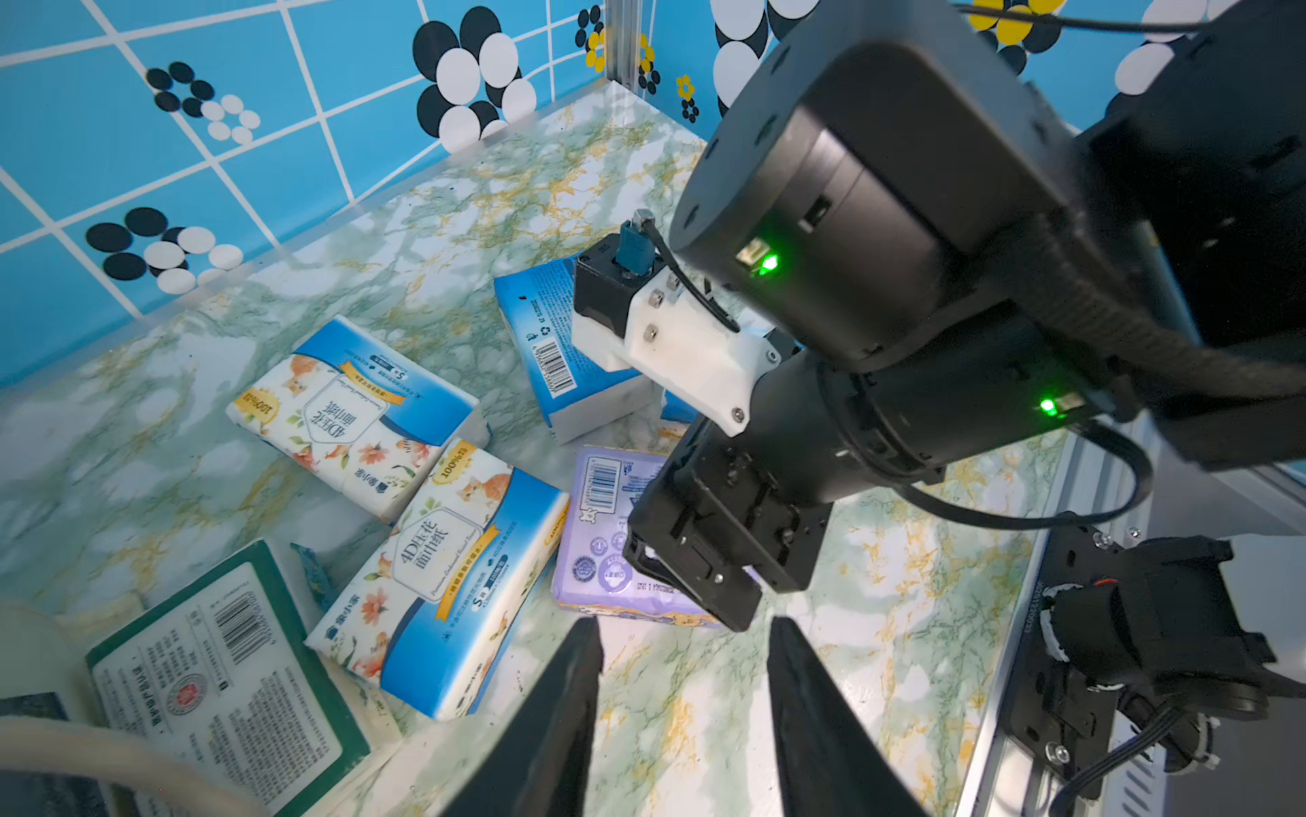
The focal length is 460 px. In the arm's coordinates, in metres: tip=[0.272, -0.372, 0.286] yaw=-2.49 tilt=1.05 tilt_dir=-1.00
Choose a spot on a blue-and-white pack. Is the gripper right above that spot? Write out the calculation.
Blue-and-white pack: at (582, 395)
Spot straight below the gripper: (617, 680)
Offset right in the picture ≈ -0.041 m
Offset up in the picture ≈ 0.174 m
Picture right, in the arm's axes = (cos(yaw), sin(yaw)) = (cos(-2.49), sin(-2.49)) = (-0.795, -0.606)
Picture up, in the arm's axes = (-sin(yaw), cos(yaw)) = (0.606, -0.795)
Move = offset right × picture right + offset up × picture up = -0.041 × (-0.795, -0.606) + 0.174 × (0.606, -0.795) = (0.138, -0.113) m
New position = tip + move = (0.272, -0.372) + (0.138, -0.113) = (0.410, -0.485) m
Length of the move = √(0.138² + (-0.113)²) = 0.178 m
Lined up (within 0.02 m)? 0.178 ≥ 0.02, so no
